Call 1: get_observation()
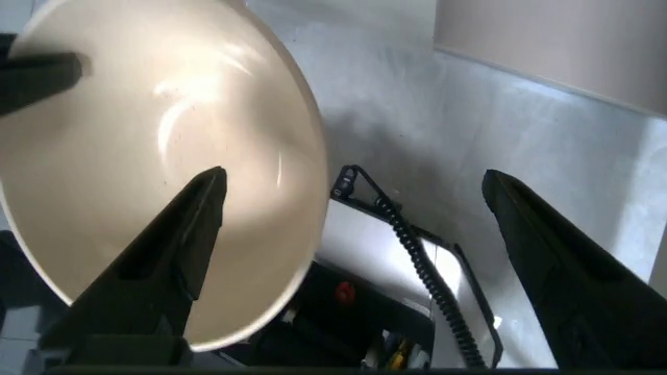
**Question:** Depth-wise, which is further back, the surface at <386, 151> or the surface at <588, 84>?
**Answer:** The surface at <386, 151>.

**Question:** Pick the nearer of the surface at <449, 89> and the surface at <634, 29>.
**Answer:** The surface at <634, 29>.

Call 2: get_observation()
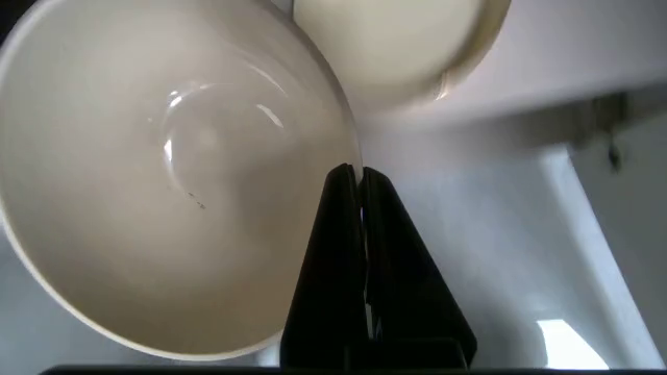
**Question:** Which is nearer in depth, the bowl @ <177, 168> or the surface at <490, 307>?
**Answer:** The bowl @ <177, 168>.

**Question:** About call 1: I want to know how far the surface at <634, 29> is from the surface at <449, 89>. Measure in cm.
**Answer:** 26.5 cm.

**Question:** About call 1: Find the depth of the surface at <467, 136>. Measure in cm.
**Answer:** 64.2 cm.

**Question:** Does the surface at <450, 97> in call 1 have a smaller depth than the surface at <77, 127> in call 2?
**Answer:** No.

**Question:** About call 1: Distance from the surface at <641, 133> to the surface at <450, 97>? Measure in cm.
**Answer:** 31.6 cm.

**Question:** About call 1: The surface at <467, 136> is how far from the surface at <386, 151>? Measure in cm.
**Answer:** 15.5 cm.

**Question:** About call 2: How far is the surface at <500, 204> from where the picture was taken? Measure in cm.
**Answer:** 58.0 cm.

